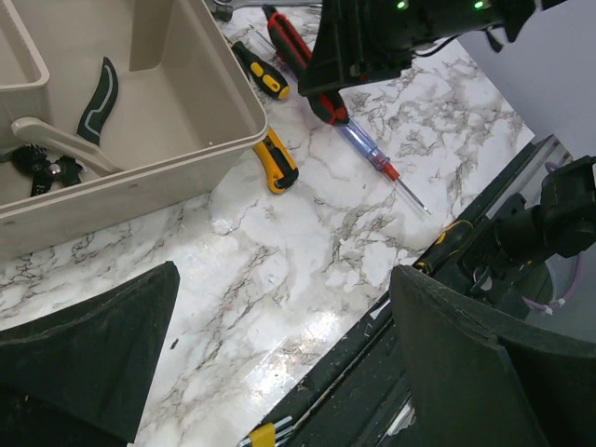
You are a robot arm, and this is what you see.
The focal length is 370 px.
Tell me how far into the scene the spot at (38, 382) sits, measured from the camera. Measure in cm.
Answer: 6.9 cm
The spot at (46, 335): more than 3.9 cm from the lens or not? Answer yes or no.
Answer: yes
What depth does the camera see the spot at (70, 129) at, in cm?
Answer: 31.5 cm
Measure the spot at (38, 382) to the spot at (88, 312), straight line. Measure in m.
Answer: 0.026 m
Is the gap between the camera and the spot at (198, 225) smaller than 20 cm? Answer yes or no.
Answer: no
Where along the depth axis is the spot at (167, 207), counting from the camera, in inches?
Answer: 13.0 in
